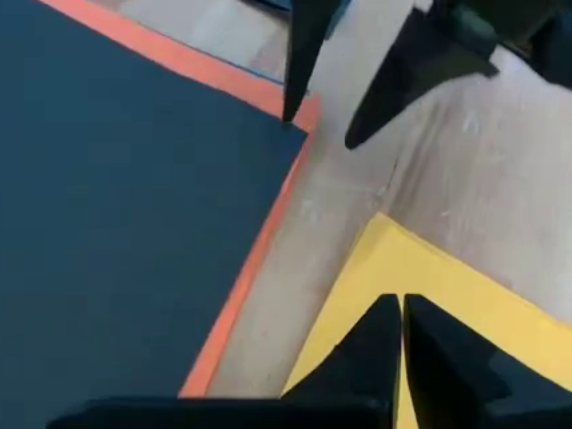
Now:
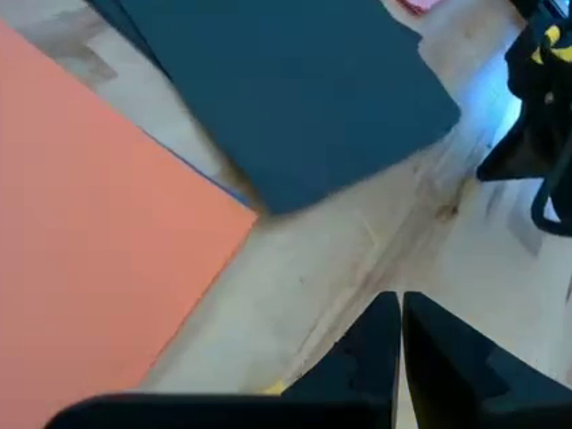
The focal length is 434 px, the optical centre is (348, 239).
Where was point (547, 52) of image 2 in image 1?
moved
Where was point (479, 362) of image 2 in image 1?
on the gripper
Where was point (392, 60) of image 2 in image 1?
out of view
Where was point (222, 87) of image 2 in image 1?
out of view
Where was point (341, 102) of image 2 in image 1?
out of view
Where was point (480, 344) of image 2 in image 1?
on the gripper
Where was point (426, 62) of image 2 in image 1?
out of view
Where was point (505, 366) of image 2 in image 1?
on the gripper
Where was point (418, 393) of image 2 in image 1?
on the gripper
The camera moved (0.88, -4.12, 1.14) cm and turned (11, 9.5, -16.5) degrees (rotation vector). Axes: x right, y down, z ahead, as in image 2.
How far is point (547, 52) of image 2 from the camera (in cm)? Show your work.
Same point in image 1: it moved, so can't triangulate
Estimated depth ≈ 28.6 cm
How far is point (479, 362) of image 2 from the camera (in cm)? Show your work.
Same point in image 1: it moves with the camera, so can't triangulate
Estimated depth ≈ 6.8 cm
